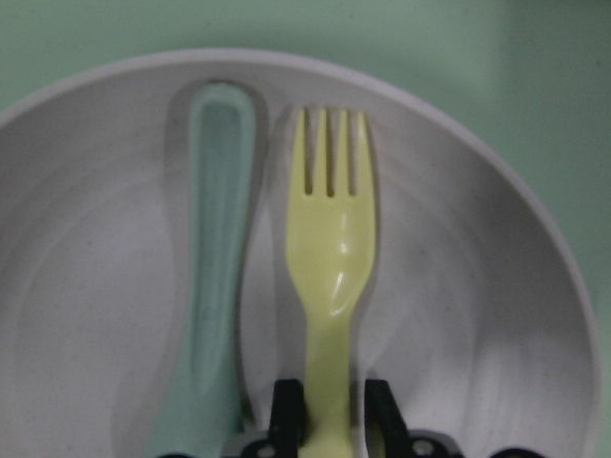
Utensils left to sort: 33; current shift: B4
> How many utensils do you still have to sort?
You have 33 utensils left to sort.
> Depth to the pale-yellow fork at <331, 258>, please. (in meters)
0.137
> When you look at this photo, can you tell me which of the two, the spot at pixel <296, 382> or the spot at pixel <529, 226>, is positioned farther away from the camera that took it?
spot at pixel <296, 382>
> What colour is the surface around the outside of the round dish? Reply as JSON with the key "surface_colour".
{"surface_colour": "pale green"}
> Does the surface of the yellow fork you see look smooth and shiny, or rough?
The yellow fork looks smooth, with shiny highlights near its neck.
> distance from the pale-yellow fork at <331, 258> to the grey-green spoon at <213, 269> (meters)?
0.034
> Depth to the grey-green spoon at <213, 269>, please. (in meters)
0.139
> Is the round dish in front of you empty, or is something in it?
Something is in it
